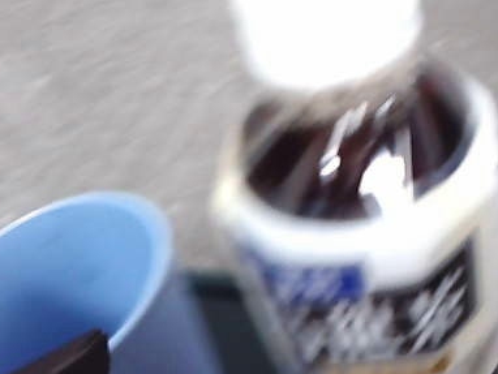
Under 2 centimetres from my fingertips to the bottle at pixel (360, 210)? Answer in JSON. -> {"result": false}
